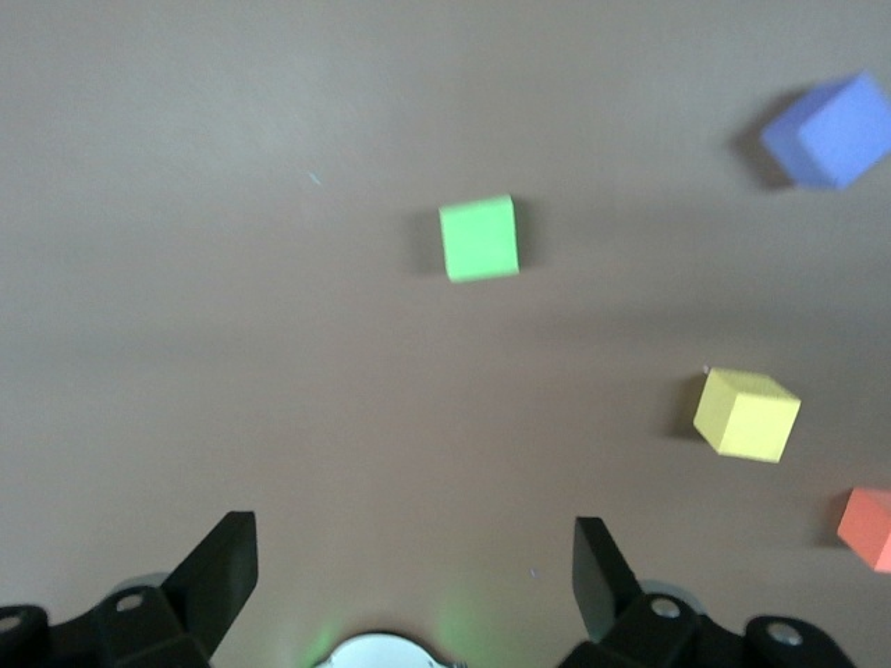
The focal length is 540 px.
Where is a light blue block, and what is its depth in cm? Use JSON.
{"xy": [833, 132], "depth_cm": 41.2}
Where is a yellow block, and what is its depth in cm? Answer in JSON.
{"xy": [746, 411], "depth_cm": 48.9}
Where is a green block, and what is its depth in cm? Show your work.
Location: (478, 228)
Edge pixels: (475, 202), (484, 278)
Apparent size = √((484 - 475)² + (278 - 202)²) = 77 px
Physical size ≈ 6.3 cm
Depth = focal length × physical size / apparent size = 540 × 6.3 / 77 = 44.2 cm
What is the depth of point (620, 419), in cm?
56.4
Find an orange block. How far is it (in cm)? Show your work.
Location: (865, 528)
Edge pixels: (864, 489), (864, 560)
Apparent size = 560 - 489 = 71 px
Physical size ≈ 7.2 cm
Depth = focal length × physical size / apparent size = 540 × 7.2 / 71 = 54.8 cm
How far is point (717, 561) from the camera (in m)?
0.617
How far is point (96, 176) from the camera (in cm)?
50.0
